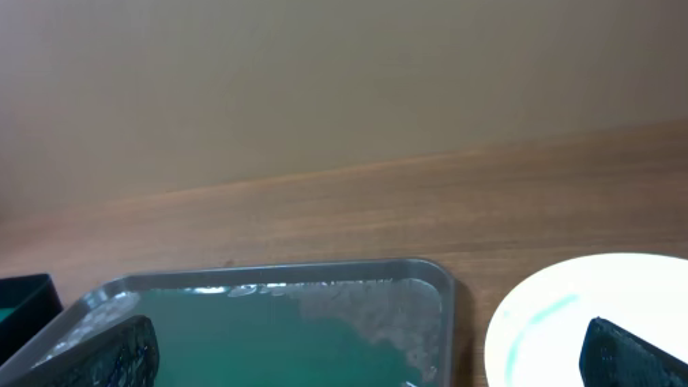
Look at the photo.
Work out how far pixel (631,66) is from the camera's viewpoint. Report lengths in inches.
19.8
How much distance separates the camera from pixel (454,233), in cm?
44.0
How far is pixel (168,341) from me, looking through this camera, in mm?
412
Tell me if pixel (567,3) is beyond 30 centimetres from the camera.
Yes
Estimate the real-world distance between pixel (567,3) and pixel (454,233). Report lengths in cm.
30.1
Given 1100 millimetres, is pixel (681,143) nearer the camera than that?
Yes
